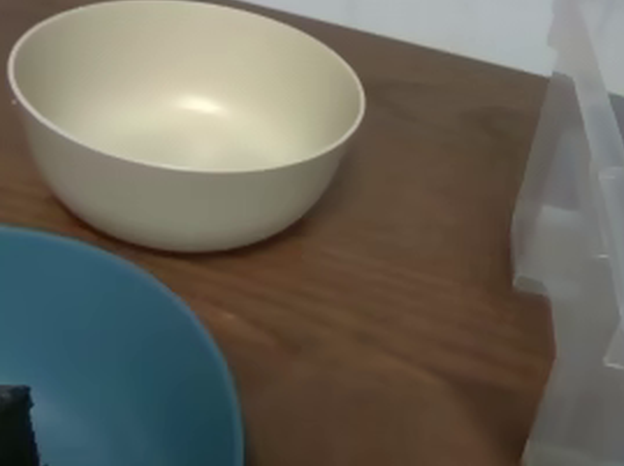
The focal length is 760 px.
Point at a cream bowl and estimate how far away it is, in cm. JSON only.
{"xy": [193, 107], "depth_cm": 44.7}
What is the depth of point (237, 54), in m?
0.442
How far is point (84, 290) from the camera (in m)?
0.256
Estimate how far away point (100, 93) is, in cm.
41.6
